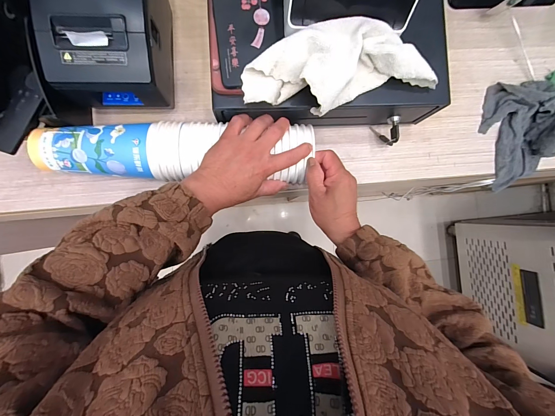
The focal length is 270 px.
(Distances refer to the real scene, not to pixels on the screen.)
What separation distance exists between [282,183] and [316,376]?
0.887 feet

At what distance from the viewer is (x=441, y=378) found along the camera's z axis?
0.175m

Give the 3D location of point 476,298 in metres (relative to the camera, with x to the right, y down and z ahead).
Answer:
(0.862, 0.394, 1.177)

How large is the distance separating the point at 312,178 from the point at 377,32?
0.635 feet

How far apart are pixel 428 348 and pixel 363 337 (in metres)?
0.050

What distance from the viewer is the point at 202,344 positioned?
0.172 metres

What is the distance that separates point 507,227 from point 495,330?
43.9 cm

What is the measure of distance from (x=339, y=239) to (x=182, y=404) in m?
0.258

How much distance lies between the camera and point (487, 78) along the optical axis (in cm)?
50.0

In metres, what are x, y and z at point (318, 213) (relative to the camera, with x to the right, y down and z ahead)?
(0.055, 0.007, 0.361)

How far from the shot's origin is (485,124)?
49.5 cm

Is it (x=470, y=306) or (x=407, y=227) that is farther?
(x=407, y=227)

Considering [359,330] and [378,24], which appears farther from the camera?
[378,24]

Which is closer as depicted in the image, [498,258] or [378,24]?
[378,24]

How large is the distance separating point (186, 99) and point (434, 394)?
478 mm

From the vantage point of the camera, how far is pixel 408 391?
16.4 centimetres

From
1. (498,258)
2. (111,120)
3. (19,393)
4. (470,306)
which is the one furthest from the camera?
(498,258)

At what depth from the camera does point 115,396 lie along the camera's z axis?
0.159 metres

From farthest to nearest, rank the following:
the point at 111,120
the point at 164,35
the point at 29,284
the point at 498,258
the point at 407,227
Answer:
the point at 407,227
the point at 498,258
the point at 111,120
the point at 164,35
the point at 29,284

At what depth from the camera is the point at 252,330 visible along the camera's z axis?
7.79 inches

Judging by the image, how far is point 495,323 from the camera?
1.111m

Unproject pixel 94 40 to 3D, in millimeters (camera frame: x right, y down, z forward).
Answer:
(-213, -196, 316)

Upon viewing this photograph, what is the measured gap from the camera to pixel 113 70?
1.087ft
